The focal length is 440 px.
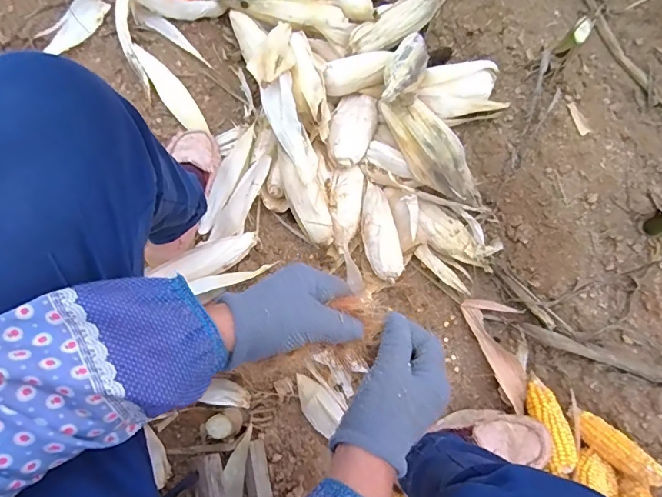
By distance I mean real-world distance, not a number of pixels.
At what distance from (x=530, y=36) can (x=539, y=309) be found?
20.40 inches

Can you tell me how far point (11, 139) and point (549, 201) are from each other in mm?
732

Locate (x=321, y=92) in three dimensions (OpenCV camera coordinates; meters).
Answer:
(-0.016, -0.250, 0.704)

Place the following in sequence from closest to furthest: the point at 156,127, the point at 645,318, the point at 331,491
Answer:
the point at 331,491 → the point at 645,318 → the point at 156,127

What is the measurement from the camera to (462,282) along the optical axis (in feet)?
2.519

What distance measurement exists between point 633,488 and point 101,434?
67.1cm

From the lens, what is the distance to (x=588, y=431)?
2.101ft

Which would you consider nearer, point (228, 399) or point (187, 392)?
point (187, 392)

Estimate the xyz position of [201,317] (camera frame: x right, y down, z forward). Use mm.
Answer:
(-87, 46, 295)

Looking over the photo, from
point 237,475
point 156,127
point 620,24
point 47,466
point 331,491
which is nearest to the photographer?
point 47,466

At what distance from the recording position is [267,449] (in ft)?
2.051

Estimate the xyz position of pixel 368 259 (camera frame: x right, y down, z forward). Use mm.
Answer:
(64, 19, 748)

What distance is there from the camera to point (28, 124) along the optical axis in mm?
262

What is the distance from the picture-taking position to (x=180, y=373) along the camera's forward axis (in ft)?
0.905

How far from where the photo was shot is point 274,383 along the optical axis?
651 millimetres

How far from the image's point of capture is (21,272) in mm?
276

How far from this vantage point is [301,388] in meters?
0.651

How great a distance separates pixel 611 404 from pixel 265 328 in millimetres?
609

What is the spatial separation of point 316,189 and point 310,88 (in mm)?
160

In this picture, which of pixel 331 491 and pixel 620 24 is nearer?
pixel 331 491

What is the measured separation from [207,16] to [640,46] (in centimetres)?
90.0

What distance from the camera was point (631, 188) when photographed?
746mm

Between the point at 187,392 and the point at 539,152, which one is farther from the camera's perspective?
the point at 539,152
